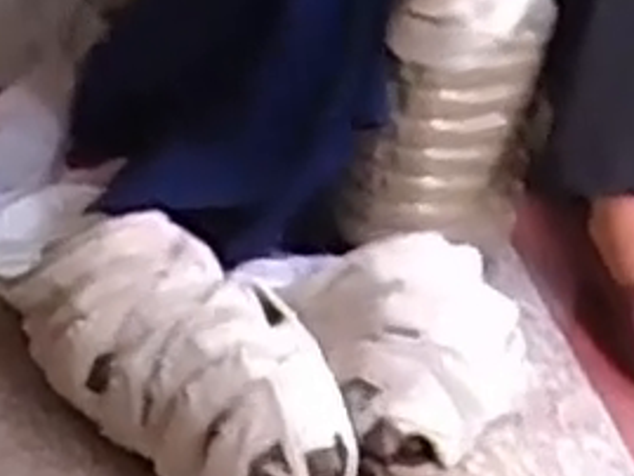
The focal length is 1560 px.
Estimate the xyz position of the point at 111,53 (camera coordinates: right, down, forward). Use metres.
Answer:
(-0.202, -0.183, 1.548)

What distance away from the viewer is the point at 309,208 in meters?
1.466

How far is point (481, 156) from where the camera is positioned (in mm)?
1478

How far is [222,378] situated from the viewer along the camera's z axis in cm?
114.8

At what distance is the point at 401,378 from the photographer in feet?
3.866

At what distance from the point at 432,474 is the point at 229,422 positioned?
0.182 meters

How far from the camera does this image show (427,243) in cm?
134.2

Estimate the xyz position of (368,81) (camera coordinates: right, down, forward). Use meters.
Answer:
(0.045, -0.137, 1.355)

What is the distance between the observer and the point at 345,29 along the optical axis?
4.363 ft

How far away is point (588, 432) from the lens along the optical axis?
132.7 centimetres

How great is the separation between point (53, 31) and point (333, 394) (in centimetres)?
80.4

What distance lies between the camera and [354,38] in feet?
4.376

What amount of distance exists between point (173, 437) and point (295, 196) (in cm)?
33.9

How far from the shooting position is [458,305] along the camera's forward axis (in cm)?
129.7

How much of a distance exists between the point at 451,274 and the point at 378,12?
232mm

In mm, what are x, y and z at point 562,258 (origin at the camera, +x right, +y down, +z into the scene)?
(240, 20, 1519)
